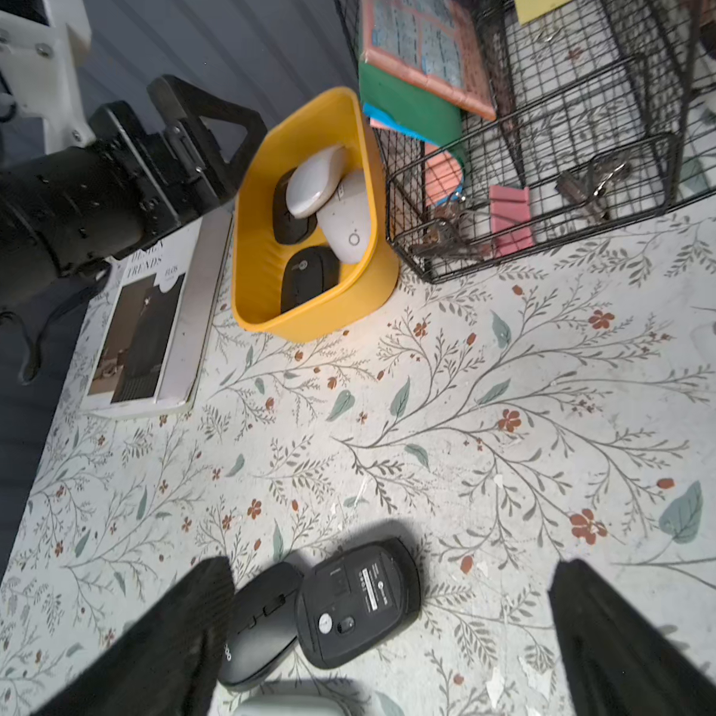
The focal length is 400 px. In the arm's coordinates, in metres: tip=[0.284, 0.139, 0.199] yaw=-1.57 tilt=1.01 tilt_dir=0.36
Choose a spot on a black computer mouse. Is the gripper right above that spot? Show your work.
Black computer mouse: at (264, 627)
Going straight down, the gripper lands at: (550, 567)
Offset right in the image ≈ -0.206 m
Offset up in the image ≈ -0.040 m
Image right, in the arm's axes = (cos(yaw), sin(yaw)) = (cos(-1.57), sin(-1.57)) = (0.001, -1.000)
Image up, in the arm's axes = (-sin(yaw), cos(yaw)) = (1.000, 0.001)
Move = offset right × image right + offset up × image up = -0.206 × (0.001, -1.000) + (-0.040) × (1.000, 0.001) = (-0.040, 0.206) m
Target = tip + move = (0.284, 0.139) + (-0.040, 0.206) = (0.244, 0.345) m
Distance to move = √((-0.040)² + 0.206²) = 0.210 m
Lined up (within 0.02 m)? 0.210 ≥ 0.02, so no
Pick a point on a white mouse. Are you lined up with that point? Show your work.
White mouse: at (315, 177)
Going straight down, the gripper lands at: (550, 567)
Offset right in the image ≈ -0.163 m
Offset up in the image ≈ 0.322 m
Image right, in the arm's axes = (cos(yaw), sin(yaw)) = (cos(-1.57), sin(-1.57)) = (0.001, -1.000)
Image up, in the arm's axes = (-sin(yaw), cos(yaw)) = (1.000, 0.001)
Move = offset right × image right + offset up × image up = -0.163 × (0.001, -1.000) + 0.322 × (1.000, 0.001) = (0.322, 0.163) m
Target = tip + move = (0.284, 0.139) + (0.322, 0.163) = (0.606, 0.302) m
Distance to move = √(0.322² + 0.163²) = 0.361 m
Lined up (within 0.02 m)? 0.361 ≥ 0.02, so no
